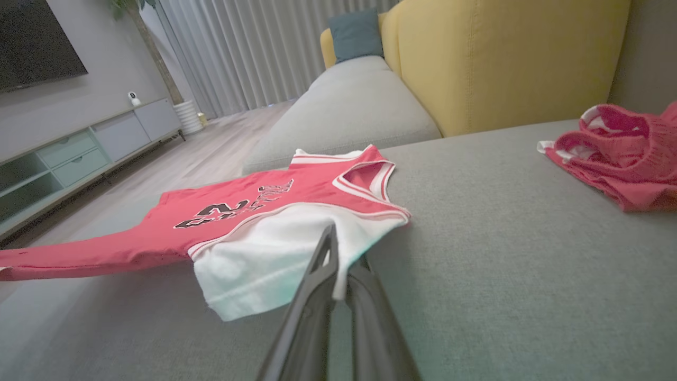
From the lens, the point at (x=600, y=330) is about 6 in away.
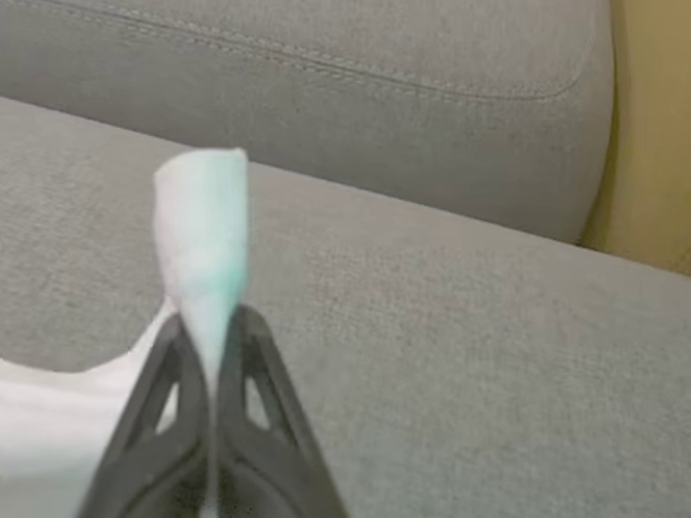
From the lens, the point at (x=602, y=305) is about 11 in away.
